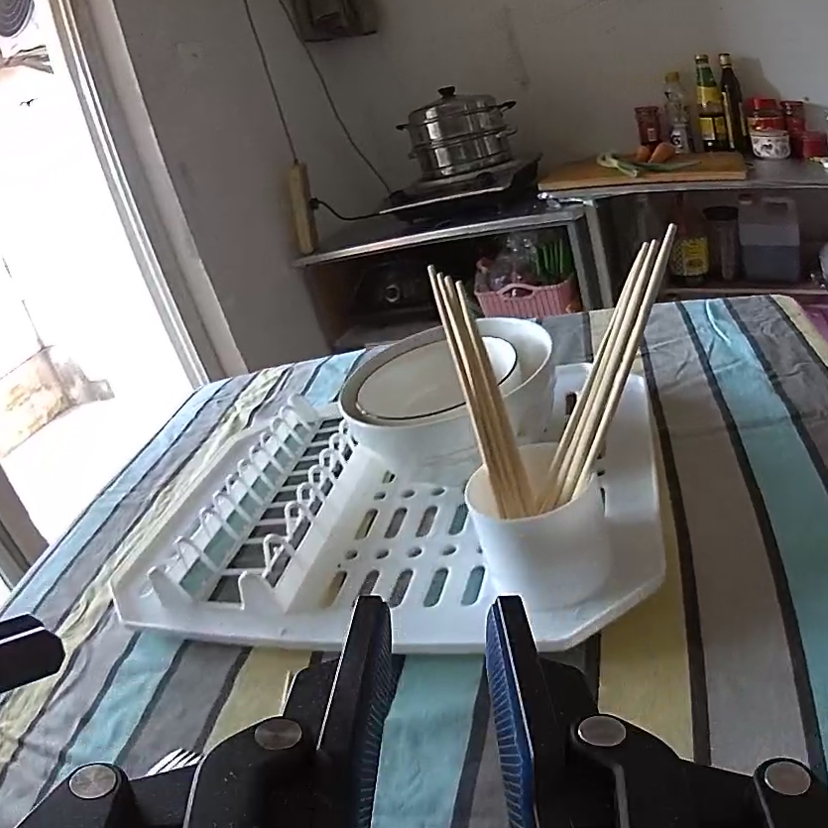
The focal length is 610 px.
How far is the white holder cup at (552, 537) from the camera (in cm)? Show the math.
Actual size: about 6.5 cm
Endpoints: (478, 537), (609, 537)
Size in pixels = 609 - 478 = 131 px
Depth = focal length * actual size / size in pixels = 610 * 6.5 / 131 = 30.3 cm
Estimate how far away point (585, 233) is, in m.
1.171
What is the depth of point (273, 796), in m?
0.067
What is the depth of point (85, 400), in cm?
334.6
